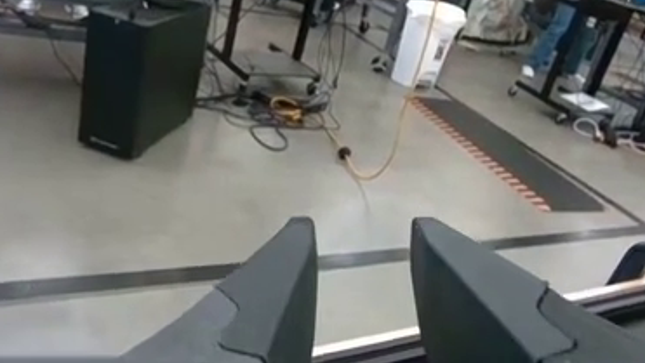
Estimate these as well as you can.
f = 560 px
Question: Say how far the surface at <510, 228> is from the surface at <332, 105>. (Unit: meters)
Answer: About 1.33 m.

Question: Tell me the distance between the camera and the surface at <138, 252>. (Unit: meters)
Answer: About 1.78 m.

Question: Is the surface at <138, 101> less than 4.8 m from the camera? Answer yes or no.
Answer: Yes.

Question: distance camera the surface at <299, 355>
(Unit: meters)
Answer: About 0.08 m.

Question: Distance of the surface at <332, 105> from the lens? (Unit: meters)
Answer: About 3.41 m.

